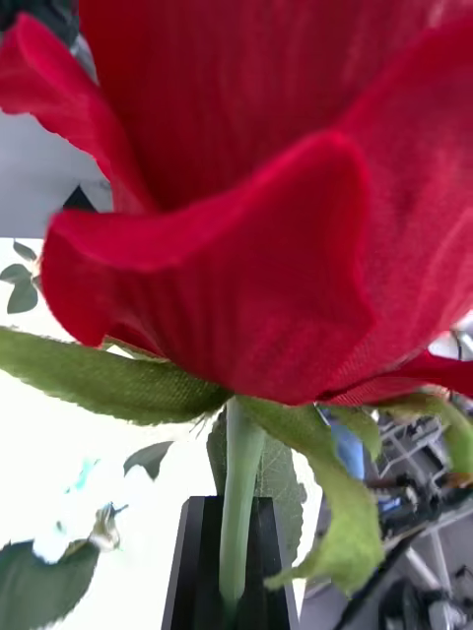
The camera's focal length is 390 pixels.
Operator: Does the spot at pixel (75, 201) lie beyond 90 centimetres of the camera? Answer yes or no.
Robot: yes
